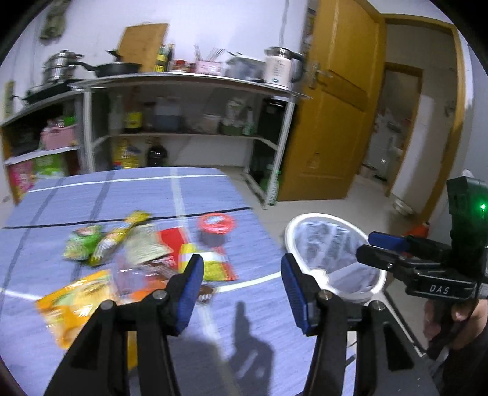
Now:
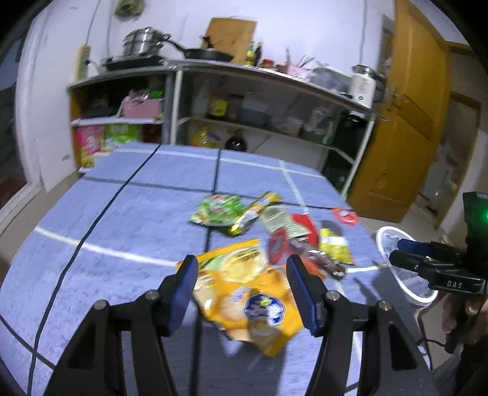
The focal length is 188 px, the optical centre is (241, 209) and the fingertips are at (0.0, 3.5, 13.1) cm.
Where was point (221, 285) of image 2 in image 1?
[71, 318]
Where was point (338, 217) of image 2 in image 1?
[204, 226]
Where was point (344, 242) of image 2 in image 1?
[214, 256]
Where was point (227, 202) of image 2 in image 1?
[91, 233]
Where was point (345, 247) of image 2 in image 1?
[215, 263]
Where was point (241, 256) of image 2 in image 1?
[86, 290]
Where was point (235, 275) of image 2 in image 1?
[83, 308]
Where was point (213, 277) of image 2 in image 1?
[63, 312]
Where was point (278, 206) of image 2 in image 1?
[147, 224]
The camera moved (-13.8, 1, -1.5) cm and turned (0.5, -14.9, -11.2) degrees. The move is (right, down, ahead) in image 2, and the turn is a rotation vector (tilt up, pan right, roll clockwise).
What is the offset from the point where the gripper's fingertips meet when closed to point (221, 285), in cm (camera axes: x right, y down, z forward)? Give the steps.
In image 1: (71, 318)
Lens distortion: too large to triangulate
Depth by eye ≈ 15.8 cm
Right of the camera ≈ -1.8 cm
Down from the camera ≈ 6.8 cm
Offset = (right, down, depth) - fingertips = (-1.8, 6.8, 15.8) - (0.0, 3.5, 13.1) = (-1.8, 3.3, 2.7) cm
Between the fingers? no
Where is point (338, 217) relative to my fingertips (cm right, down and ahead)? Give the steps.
In image 1: (204, 226)
Lens distortion: too large to triangulate
Depth by eye ≈ 26.0 cm
Right of the camera ≈ 14.9 cm
Down from the camera ≈ 1.3 cm
Offset = (right, down, depth) - fingertips = (14.9, 1.3, 26.0) - (0.0, 3.5, 13.1) = (14.9, -2.2, 12.9) cm
Between the fingers? no
